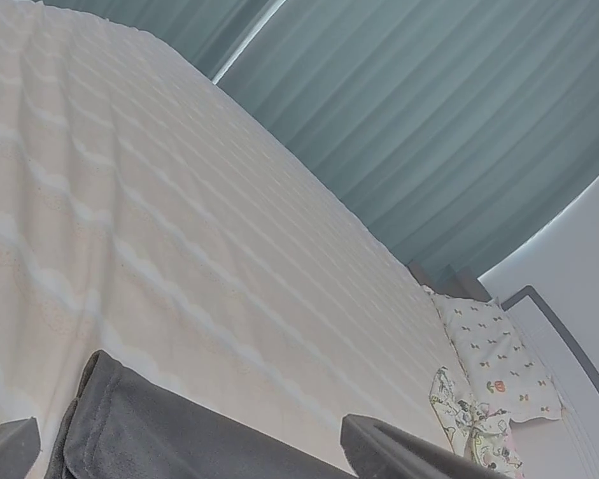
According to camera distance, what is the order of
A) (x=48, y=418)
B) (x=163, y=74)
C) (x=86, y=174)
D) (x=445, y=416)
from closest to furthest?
(x=48, y=418)
(x=86, y=174)
(x=445, y=416)
(x=163, y=74)

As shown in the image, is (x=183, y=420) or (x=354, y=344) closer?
(x=183, y=420)

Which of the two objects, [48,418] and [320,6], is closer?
[48,418]

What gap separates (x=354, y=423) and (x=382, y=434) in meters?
0.01

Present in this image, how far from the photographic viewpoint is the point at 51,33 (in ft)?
1.33

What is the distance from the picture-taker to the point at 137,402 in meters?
0.14

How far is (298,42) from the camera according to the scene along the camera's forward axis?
1411 mm

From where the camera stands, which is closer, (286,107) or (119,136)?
(119,136)

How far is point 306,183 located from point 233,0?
97.2cm

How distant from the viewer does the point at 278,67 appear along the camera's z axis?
145.2 centimetres

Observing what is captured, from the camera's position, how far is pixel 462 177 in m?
1.73

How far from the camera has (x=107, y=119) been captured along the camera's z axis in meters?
0.35

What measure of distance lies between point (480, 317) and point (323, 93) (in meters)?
1.24

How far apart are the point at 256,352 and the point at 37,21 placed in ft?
2.10

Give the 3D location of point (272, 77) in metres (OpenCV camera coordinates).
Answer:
(-0.093, -0.746, 1.469)

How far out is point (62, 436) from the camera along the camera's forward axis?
0.11m

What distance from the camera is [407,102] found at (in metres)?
1.55

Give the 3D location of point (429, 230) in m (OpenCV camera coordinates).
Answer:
(0.717, -0.054, 1.866)

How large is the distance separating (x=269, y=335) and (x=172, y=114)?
44.5 cm

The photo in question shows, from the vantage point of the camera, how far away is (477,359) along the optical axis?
47.99 inches

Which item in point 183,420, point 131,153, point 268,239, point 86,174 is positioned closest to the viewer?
point 183,420

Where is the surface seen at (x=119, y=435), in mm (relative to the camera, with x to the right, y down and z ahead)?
(-80, 94, 124)

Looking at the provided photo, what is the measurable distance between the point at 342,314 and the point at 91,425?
44.7 centimetres
